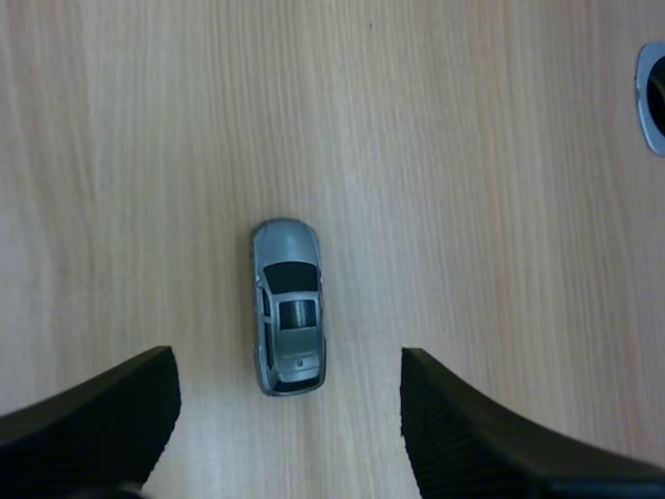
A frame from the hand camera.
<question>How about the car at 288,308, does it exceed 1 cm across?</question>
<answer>yes</answer>
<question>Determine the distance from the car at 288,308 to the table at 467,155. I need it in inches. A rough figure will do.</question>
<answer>5 in</answer>
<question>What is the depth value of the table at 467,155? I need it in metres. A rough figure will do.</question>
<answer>0.20 m</answer>
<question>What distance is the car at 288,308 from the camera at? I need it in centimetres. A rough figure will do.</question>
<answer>15 cm</answer>
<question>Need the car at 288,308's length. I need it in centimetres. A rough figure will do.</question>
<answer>7 cm</answer>
